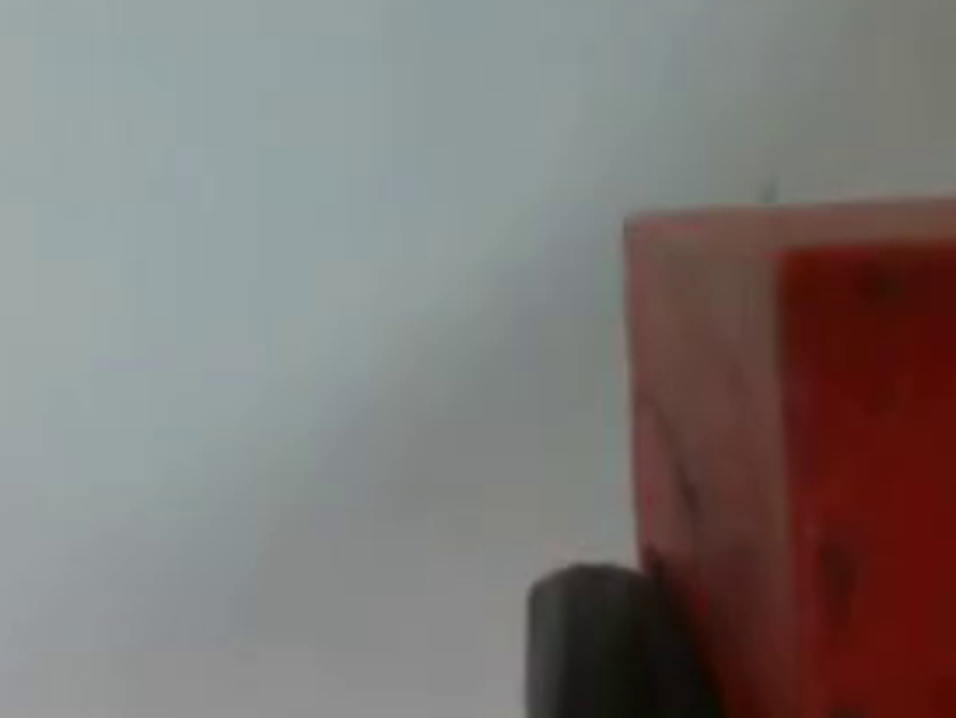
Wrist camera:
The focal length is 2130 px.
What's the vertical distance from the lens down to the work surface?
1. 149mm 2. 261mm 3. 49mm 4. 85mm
2
